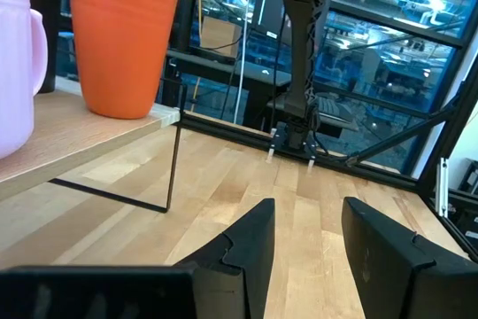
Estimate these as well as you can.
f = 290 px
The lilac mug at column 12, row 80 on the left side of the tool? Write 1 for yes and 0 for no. 1
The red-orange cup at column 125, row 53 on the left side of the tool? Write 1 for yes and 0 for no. 1
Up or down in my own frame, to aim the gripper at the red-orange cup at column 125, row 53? up
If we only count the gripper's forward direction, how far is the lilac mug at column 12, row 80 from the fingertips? 5.0 centimeters
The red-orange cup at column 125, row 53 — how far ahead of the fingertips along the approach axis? 16.3 centimeters
